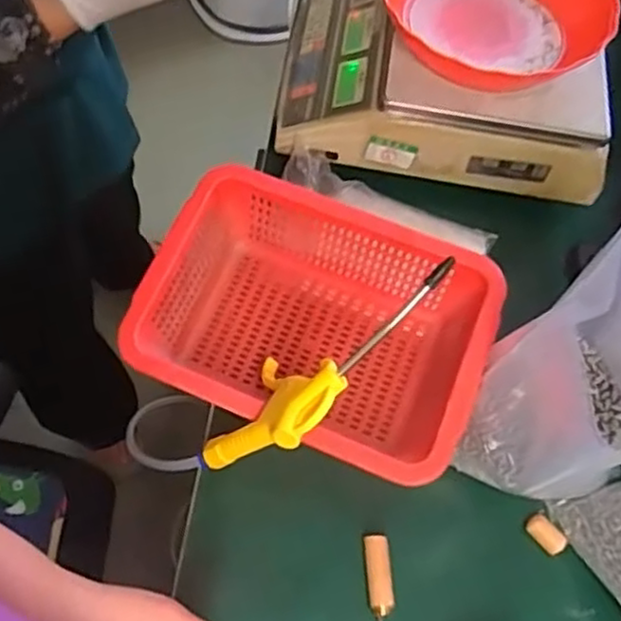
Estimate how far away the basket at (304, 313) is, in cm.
57.6
